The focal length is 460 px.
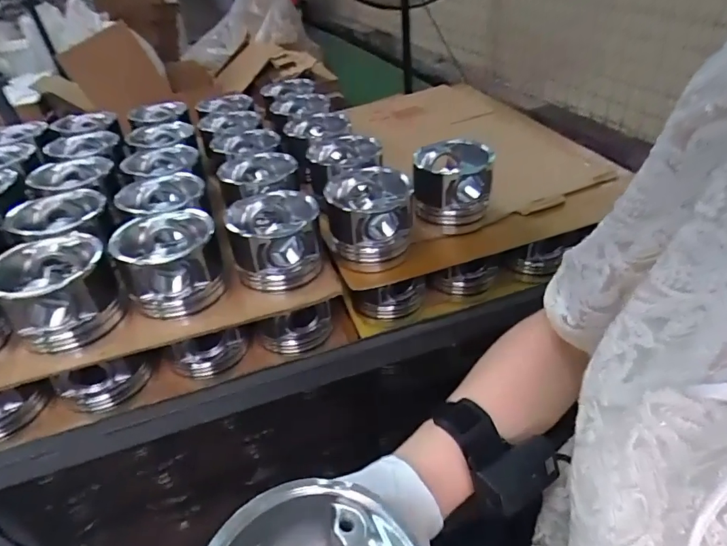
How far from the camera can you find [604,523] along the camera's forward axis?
0.793 ft

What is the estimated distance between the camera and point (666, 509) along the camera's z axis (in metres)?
0.21

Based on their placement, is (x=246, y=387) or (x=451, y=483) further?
(x=246, y=387)

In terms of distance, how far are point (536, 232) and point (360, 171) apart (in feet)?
0.89

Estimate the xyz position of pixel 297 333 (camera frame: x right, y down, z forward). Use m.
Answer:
(-0.089, 0.081, 0.620)

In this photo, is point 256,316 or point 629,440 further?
point 256,316

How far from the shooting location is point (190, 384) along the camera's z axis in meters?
0.60

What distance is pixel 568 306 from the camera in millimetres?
364

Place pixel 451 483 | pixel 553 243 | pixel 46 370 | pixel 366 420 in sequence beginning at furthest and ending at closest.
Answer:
1. pixel 366 420
2. pixel 553 243
3. pixel 46 370
4. pixel 451 483

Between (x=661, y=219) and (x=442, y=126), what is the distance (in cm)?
83.0

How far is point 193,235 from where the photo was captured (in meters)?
0.58

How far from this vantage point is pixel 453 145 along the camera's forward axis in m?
0.68

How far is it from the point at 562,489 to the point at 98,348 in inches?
19.52

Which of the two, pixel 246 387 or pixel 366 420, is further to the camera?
pixel 366 420

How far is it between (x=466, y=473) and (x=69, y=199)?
0.61m

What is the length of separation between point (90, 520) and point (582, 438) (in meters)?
0.73

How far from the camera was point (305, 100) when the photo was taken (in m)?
0.92

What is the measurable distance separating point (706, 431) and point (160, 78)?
103.77 inches

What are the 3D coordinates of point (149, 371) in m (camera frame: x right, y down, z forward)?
(-0.285, 0.131, 0.610)

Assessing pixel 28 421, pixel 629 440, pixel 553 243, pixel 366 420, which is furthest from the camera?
pixel 366 420

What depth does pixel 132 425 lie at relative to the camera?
53.2 centimetres

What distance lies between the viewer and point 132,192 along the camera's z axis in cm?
65.7

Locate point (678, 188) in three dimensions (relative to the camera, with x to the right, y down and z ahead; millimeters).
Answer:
(166, -44, 242)
